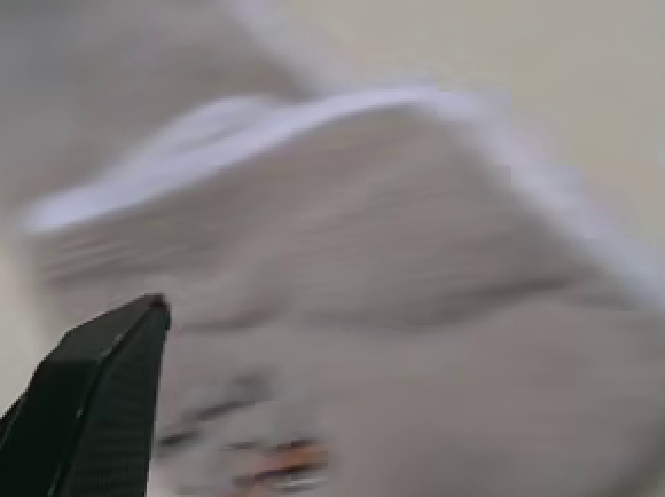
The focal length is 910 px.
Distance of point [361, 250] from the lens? Roughly 26.0 centimeters.
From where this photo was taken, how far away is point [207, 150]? Roughly 28.5 centimeters.
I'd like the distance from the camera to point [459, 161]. Roughly 25.8 centimeters.
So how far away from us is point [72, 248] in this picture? Roughly 28.9 centimeters.
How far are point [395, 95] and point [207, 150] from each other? Roughly 6.2 centimeters.
